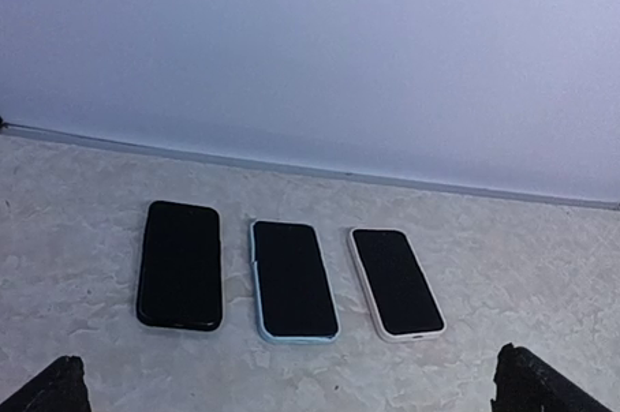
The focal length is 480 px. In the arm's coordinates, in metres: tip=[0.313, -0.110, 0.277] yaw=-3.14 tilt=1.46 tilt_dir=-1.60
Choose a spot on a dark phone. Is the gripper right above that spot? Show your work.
Dark phone: at (407, 306)
Spot straight below the gripper: below the image
Error right in the image ≈ 0.194 m
Error up in the image ≈ 0.248 m
Image right, in the arm's axes = (cos(yaw), sin(yaw)) = (cos(-3.14), sin(-3.14)) = (-1.000, -0.002)
Image up, in the arm's axes = (-sin(yaw), cos(yaw)) = (0.002, -1.000)
Move = error right × image right + error up × image up = 0.194 × (-1.000, -0.002) + 0.248 × (0.002, -1.000) = (-0.194, -0.248) m
Goal = tip + move = (0.313, -0.110) + (-0.194, -0.248) = (0.119, -0.358) m
Distance to move = √((-0.194)² + (-0.248)²) = 0.315 m
Lined up (within 0.02 m)? 0.315 ≥ 0.02, so no
